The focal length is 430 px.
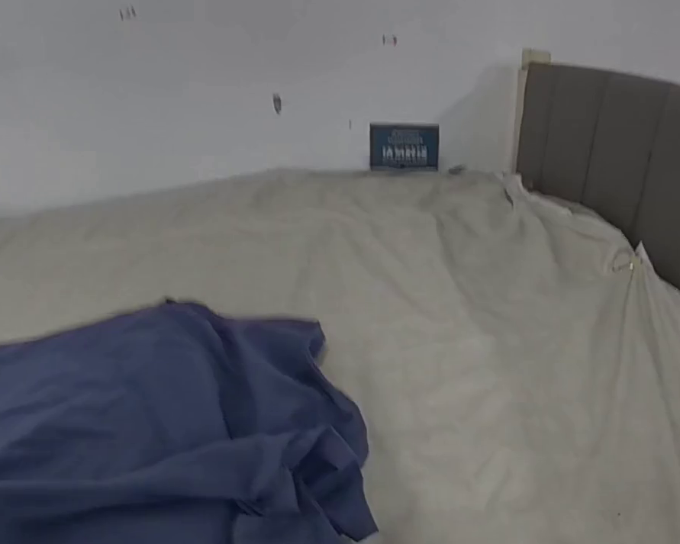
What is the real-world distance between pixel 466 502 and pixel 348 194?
2.187ft

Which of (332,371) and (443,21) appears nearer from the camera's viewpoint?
(332,371)

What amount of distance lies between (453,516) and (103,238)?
2.322 ft

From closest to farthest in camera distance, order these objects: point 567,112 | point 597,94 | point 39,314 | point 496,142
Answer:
point 39,314, point 597,94, point 567,112, point 496,142

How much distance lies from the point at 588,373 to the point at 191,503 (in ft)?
1.205

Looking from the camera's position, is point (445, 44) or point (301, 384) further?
point (445, 44)

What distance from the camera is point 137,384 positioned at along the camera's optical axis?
35.5cm

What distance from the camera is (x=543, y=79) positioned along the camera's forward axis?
86.7cm

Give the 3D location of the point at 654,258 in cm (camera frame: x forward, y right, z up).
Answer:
(54.0, 46.1, 4.4)

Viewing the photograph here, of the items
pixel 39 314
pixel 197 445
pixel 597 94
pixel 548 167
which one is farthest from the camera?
pixel 548 167

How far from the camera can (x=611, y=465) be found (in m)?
0.282

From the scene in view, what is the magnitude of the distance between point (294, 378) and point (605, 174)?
2.132 ft

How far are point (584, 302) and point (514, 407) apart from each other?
0.213m

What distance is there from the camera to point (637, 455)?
0.943 ft

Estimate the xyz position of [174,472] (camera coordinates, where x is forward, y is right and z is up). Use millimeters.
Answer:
(258, -113, -135)

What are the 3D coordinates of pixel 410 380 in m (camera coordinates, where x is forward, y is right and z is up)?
(0.372, 0.063, -0.094)

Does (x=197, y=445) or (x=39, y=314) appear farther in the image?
(x=39, y=314)

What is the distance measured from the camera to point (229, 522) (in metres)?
0.241

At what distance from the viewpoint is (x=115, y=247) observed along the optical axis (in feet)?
2.151

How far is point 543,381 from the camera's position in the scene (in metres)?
0.364

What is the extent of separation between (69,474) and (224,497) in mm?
137

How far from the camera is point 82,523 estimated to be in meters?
0.225

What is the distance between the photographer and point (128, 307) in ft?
1.583
